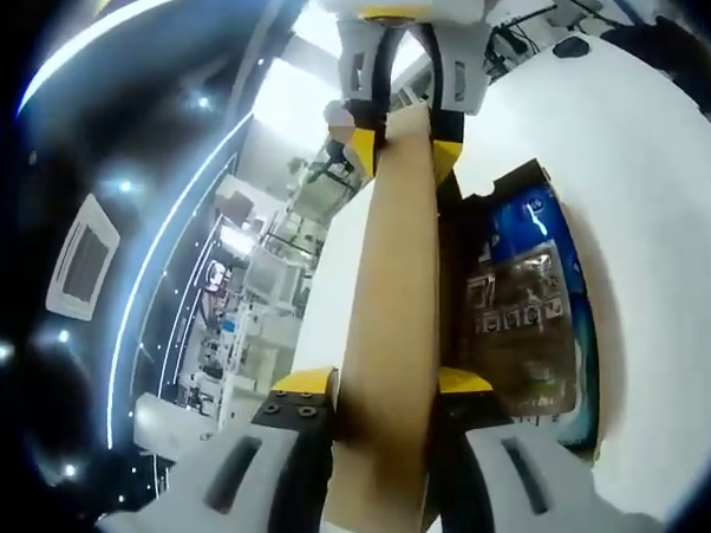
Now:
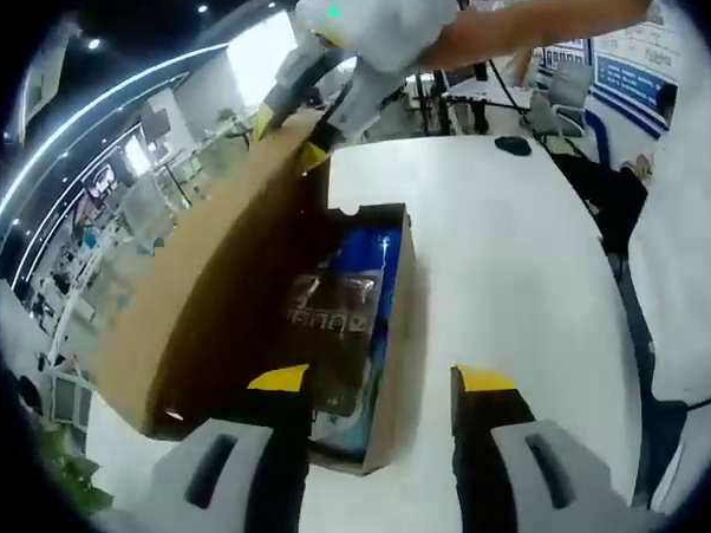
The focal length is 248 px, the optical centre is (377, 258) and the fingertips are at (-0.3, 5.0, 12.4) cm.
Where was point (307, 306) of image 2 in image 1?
[494, 309]
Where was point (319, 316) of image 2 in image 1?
[510, 314]
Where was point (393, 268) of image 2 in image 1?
[563, 232]
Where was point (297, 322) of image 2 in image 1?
[489, 330]
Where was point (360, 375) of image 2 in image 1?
[574, 361]
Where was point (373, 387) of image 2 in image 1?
[587, 367]
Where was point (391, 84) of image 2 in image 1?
[482, 34]
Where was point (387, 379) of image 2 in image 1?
[601, 354]
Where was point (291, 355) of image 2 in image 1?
[495, 367]
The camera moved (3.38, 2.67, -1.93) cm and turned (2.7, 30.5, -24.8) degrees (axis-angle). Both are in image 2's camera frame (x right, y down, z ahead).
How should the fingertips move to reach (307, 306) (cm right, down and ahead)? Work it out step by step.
In image 1: (494, 309)
Lens distortion: too large to triangulate
Depth ≈ 26.2 cm
Right of the camera ≈ -7.7 cm
Down from the camera ≈ 5.4 cm
From the fingertips = (right, down, depth) − fingertips = (-7.7, 5.4, 26.2) − (-0.3, 5.0, 12.4) = (-7.4, 0.4, 13.8) cm
Would closing now pinch that exact spot? no
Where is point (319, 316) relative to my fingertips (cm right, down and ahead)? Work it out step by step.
In image 1: (510, 314)
Lens distortion: too large to triangulate
Depth ≈ 25.0 cm
Right of the camera ≈ -6.1 cm
Down from the camera ≈ 6.1 cm
From the fingertips = (right, down, depth) − fingertips = (-6.1, 6.1, 25.0) − (-0.3, 5.0, 12.4) = (-5.8, 1.1, 12.6) cm
Would closing now pinch that exact spot? no
